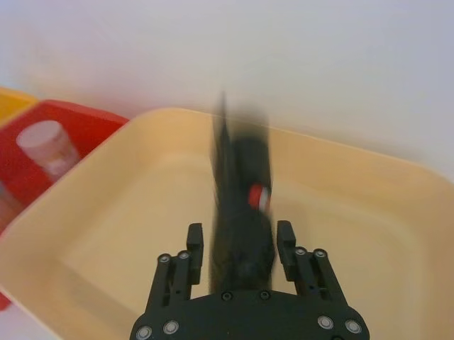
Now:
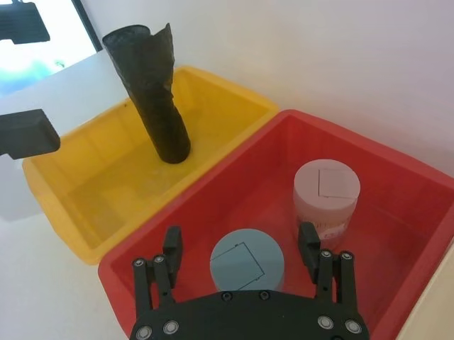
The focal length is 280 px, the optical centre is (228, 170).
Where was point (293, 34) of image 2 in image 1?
[78, 49]
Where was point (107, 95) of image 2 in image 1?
out of view
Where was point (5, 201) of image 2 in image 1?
out of view
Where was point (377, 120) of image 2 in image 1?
[143, 98]
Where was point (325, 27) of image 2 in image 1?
[91, 41]
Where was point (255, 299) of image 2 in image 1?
on the gripper
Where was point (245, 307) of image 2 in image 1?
on the gripper
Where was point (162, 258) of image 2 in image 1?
on the gripper
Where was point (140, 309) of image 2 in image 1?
on the gripper
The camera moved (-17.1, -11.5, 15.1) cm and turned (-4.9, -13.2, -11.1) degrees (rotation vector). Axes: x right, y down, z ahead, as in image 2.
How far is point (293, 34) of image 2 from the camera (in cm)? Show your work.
Match in image 1: (78, 49)
Lens distortion: small
With the camera's turn undone = (78, 49) rotated by (4.9, 13.2, 11.1) degrees = (175, 11)
Shift in x = 175 − 293 = -118 px
Pixels from centre = 175 − 228 = -53 px
Depth = (focal length × move right − pixels from centre × move ahead) / shift = (280 × (-17.1) − (-53) × 15.1) / (-118) = (-4788 − (-800.3)) / (-118) = -3987.7 / (-118) = 33.8 cm
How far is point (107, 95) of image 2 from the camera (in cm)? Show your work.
Match in image 1: out of view, so can't triangulate
Estimated depth ≈ 54.5 cm
